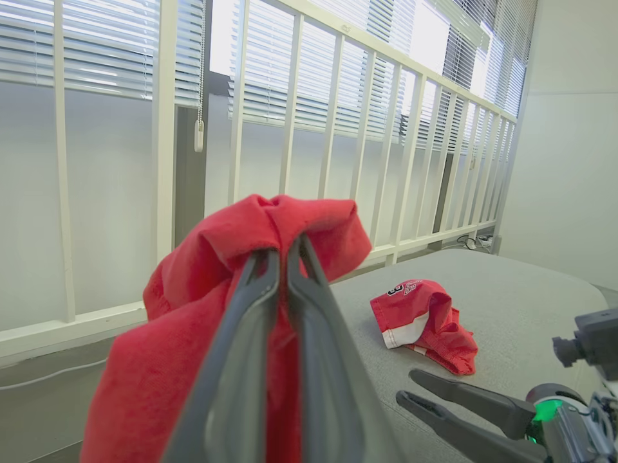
Operator: Does pixel (x=478, y=152) sit beyond the 140 cm mark from the camera?
A) Yes
B) No
Robot: A
Operator: Say the depth of pixel (x=134, y=211).
A) 157 cm
B) 280 cm
C) 49 cm
D) 88 cm
Robot: D
Operator: Measure the straight-line distance from pixel (x=374, y=208) to pixel (x=134, y=211).
A) 452 cm
B) 48 cm
C) 101 cm
D) 214 cm
Robot: C
Operator: What is the distance between the camera and pixel (x=160, y=423)?
A) 4 cm
B) 16 cm
C) 35 cm
D) 8 cm
Robot: D
Operator: Figure out whether pixel (x=114, y=52) or pixel (x=374, y=208) is nearer the camera.
A) pixel (x=374, y=208)
B) pixel (x=114, y=52)
Robot: B
